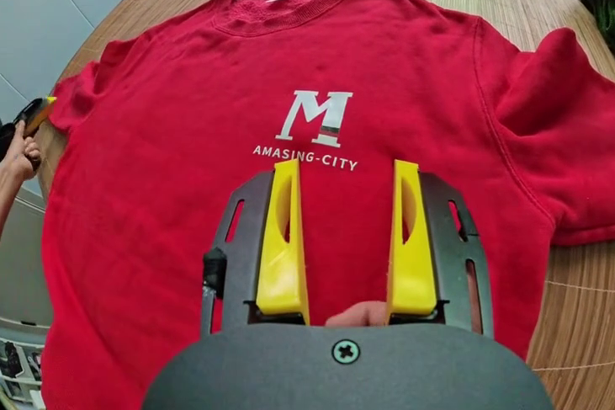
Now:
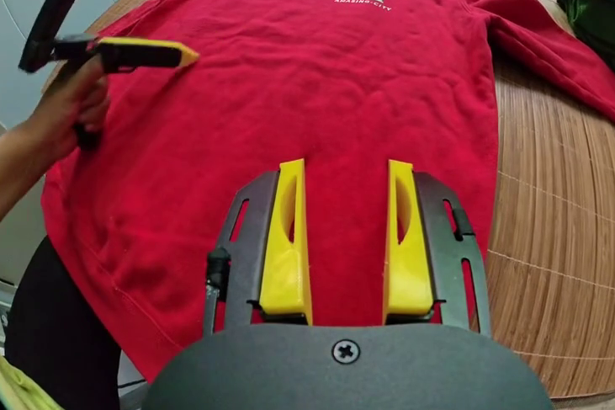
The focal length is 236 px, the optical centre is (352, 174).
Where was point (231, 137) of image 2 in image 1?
hidden
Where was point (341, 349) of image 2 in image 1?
on the gripper
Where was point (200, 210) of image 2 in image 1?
hidden
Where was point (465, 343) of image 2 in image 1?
on the gripper
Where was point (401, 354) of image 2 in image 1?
on the gripper
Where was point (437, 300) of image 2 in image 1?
on the gripper
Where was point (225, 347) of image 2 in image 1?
on the gripper
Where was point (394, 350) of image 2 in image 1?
on the gripper
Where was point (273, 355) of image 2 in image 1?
on the gripper
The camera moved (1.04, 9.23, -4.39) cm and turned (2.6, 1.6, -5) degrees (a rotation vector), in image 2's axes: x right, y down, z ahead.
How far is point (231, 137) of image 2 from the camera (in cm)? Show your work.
In image 1: hidden, so can't triangulate
Depth by eye ≈ 16.9 cm
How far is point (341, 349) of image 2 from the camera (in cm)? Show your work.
In image 1: it moves with the camera, so can't triangulate
Depth by eye ≈ 4.6 cm
